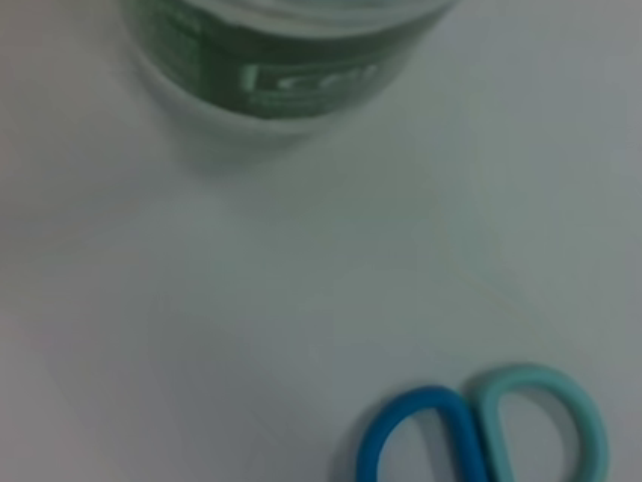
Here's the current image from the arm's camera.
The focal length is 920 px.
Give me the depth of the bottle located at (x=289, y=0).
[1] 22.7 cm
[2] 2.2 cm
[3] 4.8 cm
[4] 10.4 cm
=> [4]
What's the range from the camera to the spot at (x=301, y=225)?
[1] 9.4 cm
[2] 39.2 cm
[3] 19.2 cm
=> [3]
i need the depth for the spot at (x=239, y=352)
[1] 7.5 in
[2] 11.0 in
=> [1]
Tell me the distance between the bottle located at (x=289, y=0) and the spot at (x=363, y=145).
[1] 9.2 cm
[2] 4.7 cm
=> [1]
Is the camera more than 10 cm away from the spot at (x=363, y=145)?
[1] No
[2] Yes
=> [2]
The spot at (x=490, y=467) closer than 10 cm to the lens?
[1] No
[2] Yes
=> [1]
